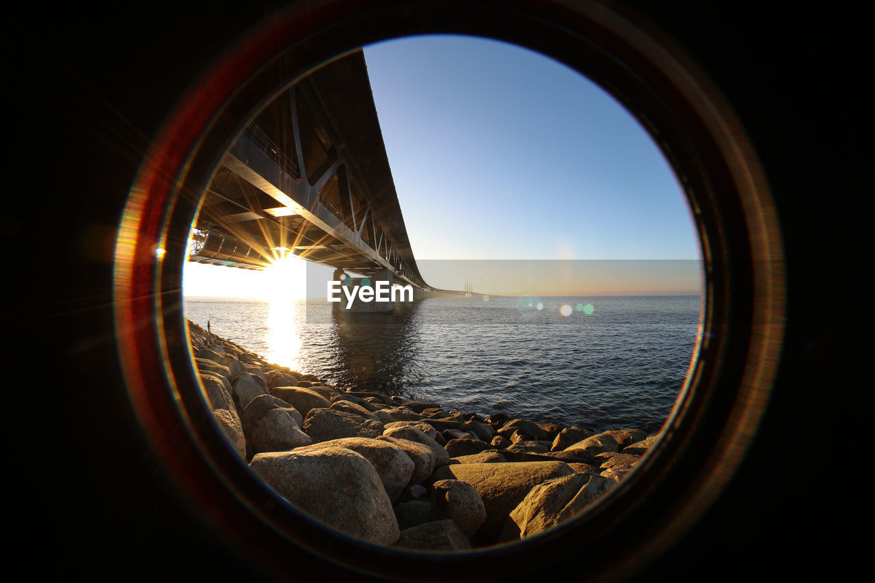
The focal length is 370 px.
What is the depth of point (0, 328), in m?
1.81
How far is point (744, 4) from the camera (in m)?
1.86
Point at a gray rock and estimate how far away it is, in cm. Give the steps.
Position in the image: (333, 489)
Edges: (258, 454), (396, 523)
Size in the image = sqrt((396 - 258)^2 + (523 - 454)^2) = 154 px
Actual size ≈ 105.0 cm
Depth = focal length * actual size / size in the image = 370 * 105.0 / 154 = 252.3 cm
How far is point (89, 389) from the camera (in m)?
1.85
